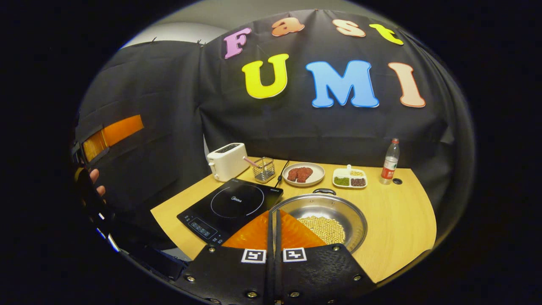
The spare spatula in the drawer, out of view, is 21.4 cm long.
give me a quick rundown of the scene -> A fisheye view of a wooden table set up for cooking, with appliances, dishes of food and a metal pan in front. Behind it is a black cloth backdrop with colorful letters reading "Fast UMI". Orange gripper fingers with square markers come in at the bottom, and part of a hand shows at the left edge.
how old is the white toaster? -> Can't tell from the photo.
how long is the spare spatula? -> The spare spatula is 21.4 cm long.
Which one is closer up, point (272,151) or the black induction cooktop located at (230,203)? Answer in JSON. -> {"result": "black induction cooktop located at (230,203)"}
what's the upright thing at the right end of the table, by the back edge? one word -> Bottle
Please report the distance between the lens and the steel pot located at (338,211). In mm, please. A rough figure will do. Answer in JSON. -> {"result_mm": 345}
